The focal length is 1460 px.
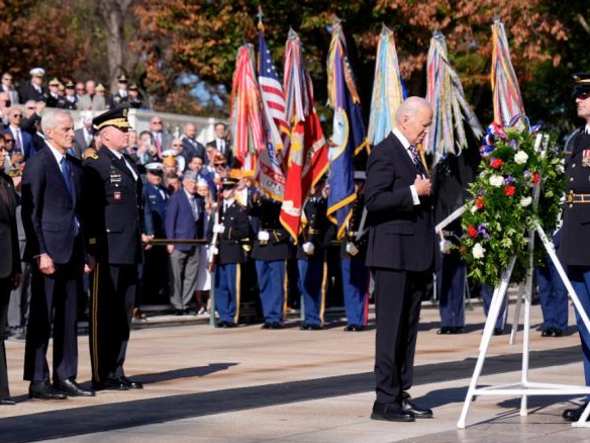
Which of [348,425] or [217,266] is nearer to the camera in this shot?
[348,425]

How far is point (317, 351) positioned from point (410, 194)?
20.9ft

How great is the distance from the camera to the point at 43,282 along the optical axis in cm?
1117

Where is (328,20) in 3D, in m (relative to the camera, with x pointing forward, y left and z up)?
(35.51, -0.83, 4.89)

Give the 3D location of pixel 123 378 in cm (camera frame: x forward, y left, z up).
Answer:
(1178, 139, -127)

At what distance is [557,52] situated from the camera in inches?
1472

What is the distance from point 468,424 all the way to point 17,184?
904 centimetres

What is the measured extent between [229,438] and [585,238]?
2.74 meters

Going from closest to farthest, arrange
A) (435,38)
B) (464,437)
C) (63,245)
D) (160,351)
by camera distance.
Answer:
(464,437), (63,245), (160,351), (435,38)

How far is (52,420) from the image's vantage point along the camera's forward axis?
9.80 metres

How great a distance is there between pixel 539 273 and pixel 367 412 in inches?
344

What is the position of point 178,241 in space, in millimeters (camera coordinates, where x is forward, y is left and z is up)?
(20756, 1664, -281)

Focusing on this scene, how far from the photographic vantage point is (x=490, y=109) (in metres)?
41.9

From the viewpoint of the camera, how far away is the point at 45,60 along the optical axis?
50738 mm

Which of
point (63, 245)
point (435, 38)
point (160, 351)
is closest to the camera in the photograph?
point (63, 245)

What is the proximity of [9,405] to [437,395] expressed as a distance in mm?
3194

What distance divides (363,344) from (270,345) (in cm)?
106

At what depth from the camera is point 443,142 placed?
1823 cm

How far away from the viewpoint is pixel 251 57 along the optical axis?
21.9 meters

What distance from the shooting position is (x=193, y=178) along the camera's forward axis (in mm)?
21602

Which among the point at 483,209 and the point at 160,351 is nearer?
the point at 483,209

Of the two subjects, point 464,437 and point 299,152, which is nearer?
point 464,437

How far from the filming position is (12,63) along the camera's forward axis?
49.6 metres
